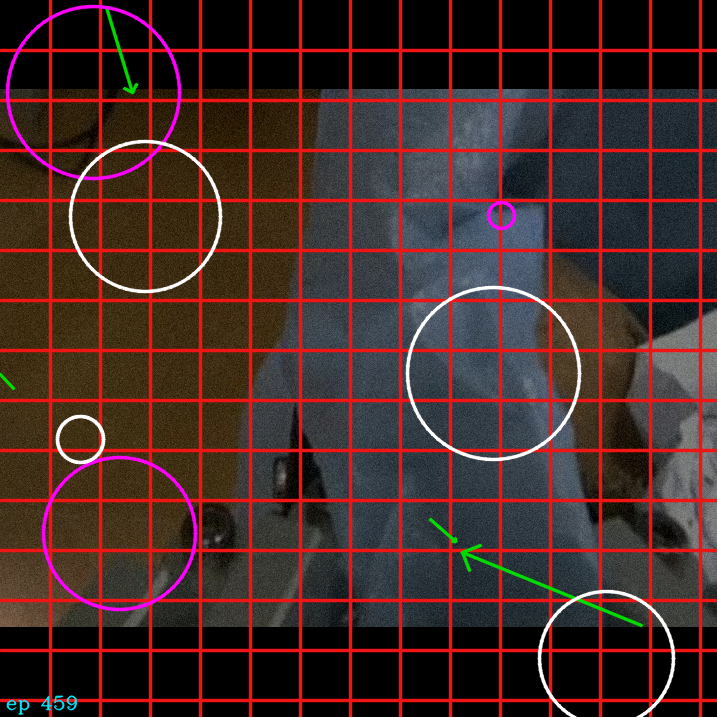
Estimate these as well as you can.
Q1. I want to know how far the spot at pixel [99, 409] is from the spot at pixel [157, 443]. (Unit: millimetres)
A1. 85 mm

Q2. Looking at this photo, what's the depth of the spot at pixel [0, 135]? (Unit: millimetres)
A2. 882 mm

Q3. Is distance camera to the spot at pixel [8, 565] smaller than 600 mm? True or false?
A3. false

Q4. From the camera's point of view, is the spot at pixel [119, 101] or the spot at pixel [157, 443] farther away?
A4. the spot at pixel [119, 101]

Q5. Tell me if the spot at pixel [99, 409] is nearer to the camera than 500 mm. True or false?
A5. false

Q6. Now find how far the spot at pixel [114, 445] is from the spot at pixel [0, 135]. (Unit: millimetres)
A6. 393 mm

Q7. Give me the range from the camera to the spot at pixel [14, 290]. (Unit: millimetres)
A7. 831 mm

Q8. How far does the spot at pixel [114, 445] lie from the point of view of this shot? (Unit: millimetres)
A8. 817 mm

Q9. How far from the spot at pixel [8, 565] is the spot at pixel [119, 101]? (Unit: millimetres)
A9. 550 mm

